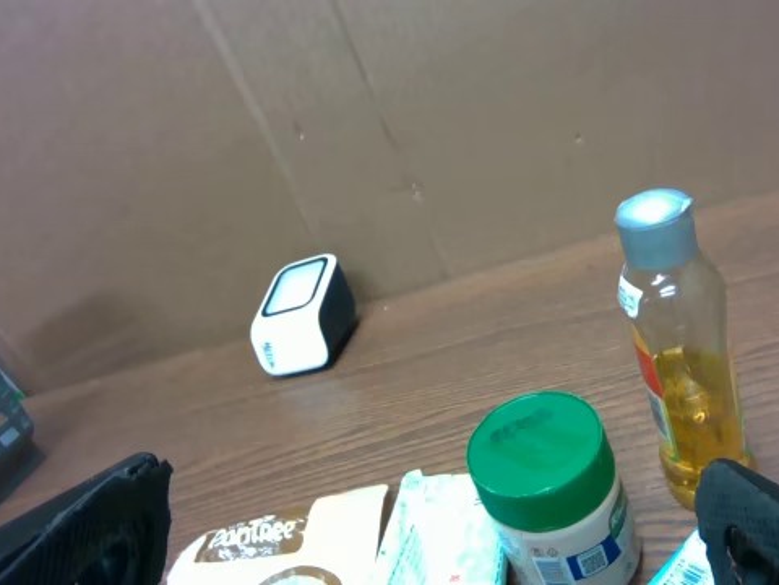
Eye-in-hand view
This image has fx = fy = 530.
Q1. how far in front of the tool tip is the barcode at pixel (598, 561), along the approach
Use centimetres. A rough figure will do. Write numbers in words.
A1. Nine centimetres

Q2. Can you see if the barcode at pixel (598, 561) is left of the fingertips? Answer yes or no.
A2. No

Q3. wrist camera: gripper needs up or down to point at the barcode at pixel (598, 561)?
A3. Down

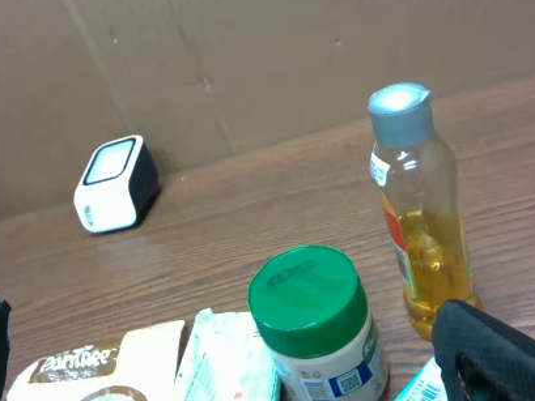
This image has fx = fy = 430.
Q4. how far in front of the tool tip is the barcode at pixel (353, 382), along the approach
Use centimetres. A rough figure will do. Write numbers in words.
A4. Nine centimetres

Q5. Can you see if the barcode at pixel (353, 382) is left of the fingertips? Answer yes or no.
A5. No

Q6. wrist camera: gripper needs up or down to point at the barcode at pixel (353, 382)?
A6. Down

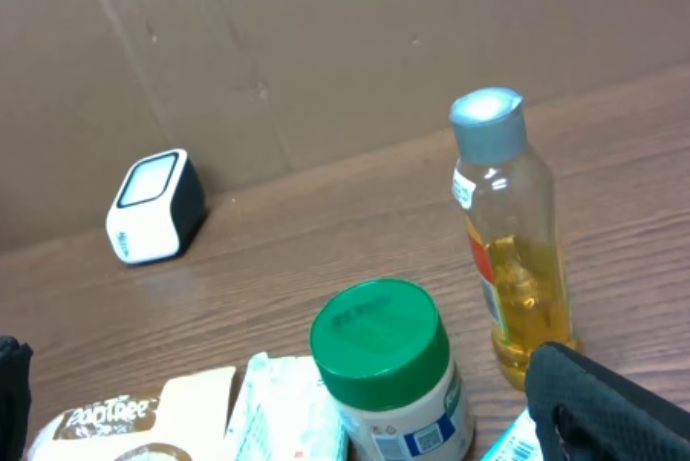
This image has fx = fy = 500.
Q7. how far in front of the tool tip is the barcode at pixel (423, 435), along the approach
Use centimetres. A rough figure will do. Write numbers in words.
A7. Nine centimetres

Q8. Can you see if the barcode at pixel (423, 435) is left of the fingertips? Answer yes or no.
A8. No

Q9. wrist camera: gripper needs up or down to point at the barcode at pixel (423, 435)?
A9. Down

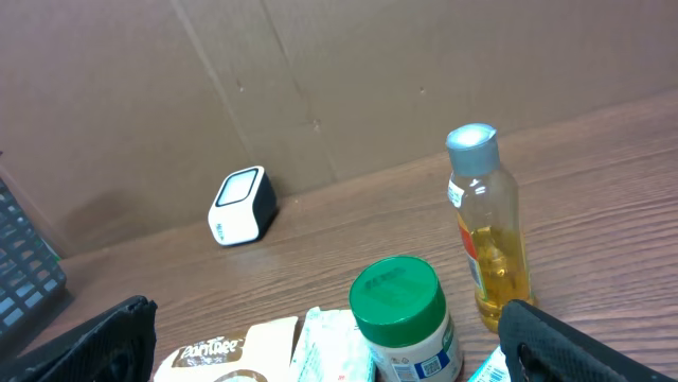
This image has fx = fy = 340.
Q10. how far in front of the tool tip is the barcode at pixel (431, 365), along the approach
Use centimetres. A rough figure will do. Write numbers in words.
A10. Nine centimetres

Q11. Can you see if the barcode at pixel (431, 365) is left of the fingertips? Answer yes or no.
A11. No

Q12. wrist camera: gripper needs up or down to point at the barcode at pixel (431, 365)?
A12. Down

